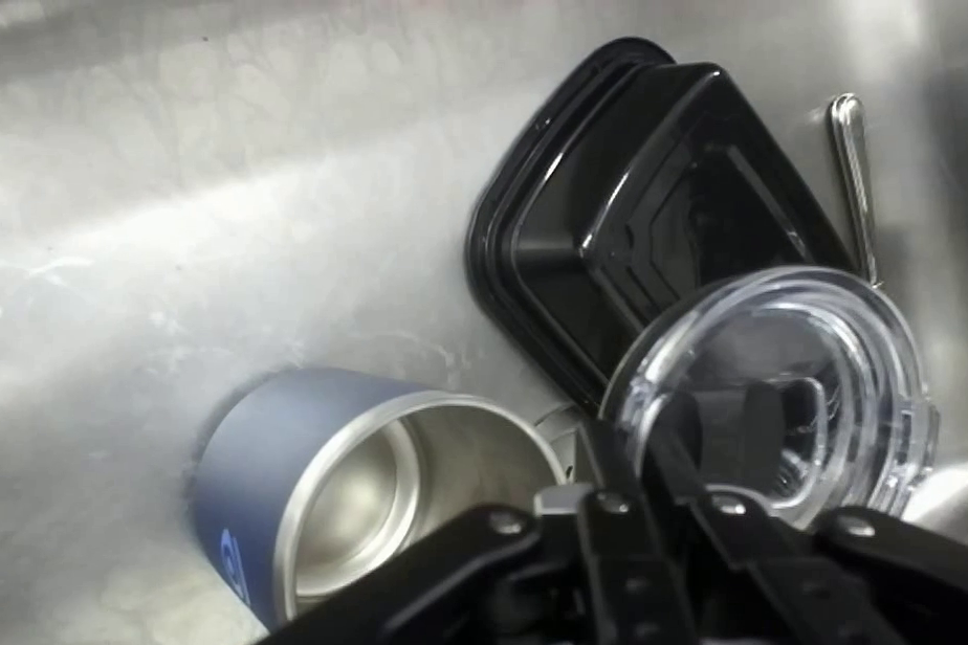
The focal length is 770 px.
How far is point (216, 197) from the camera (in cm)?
26.2
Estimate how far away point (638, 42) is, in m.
0.341
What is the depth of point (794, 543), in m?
0.116
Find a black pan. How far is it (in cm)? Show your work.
Pixel: (693, 188)
Edge pixels: (487, 315), (769, 133)
Size in the image = √((769 - 487)² + (315 - 133)²) = 336 px
Actual size ≈ 14.1 cm
Depth = focal length × actual size / size in the image = 770 × 14.1 / 336 = 32.3 cm
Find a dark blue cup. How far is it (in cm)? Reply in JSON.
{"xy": [253, 450], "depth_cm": 22.9}
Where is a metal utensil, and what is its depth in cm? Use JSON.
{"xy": [852, 169], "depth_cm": 42.6}
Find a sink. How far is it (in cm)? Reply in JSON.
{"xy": [55, 261], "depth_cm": 23.9}
